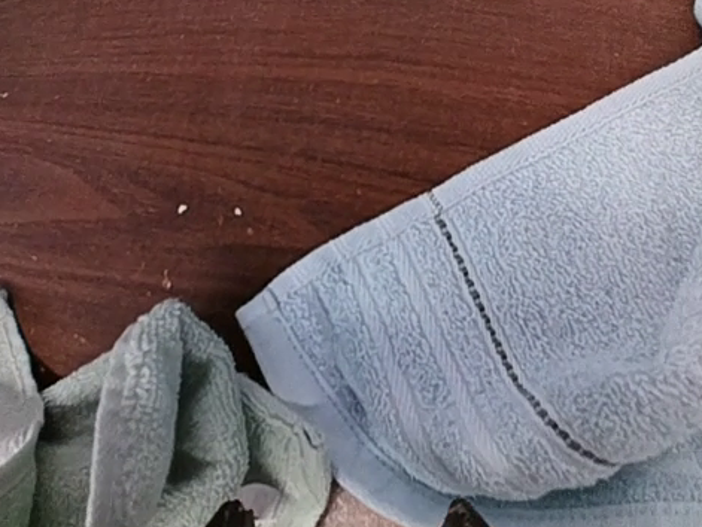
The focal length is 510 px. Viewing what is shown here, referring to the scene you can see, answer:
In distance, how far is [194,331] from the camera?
0.129m

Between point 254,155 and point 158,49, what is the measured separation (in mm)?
65

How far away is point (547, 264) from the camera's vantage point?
0.130 meters

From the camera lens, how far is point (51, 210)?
180 mm

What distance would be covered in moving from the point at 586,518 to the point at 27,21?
30.0 cm

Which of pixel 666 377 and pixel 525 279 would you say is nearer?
pixel 666 377

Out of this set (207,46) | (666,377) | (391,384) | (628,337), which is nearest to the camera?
(666,377)

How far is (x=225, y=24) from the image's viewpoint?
0.165 m

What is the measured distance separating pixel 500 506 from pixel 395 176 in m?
0.097

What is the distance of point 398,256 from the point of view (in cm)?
14.1

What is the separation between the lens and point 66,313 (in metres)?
0.174

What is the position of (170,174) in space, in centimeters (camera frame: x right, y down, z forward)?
(-6.2, -3.1, 16.5)

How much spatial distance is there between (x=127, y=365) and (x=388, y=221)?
0.261 feet

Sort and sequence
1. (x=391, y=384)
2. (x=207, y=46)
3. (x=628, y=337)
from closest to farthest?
(x=628, y=337) → (x=391, y=384) → (x=207, y=46)

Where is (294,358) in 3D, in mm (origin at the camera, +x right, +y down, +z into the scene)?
(-16, 26, 138)

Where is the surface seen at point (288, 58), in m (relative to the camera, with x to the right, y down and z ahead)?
(-0.021, -0.068, 0.158)

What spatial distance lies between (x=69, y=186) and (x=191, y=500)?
13.2 cm

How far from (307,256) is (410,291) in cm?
3.0

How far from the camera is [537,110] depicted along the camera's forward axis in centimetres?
13.7

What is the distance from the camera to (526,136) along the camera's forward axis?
0.452 ft

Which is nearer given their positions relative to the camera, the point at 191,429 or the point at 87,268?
the point at 191,429

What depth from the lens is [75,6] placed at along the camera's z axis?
0.188 meters

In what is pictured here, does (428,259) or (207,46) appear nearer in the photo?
(428,259)
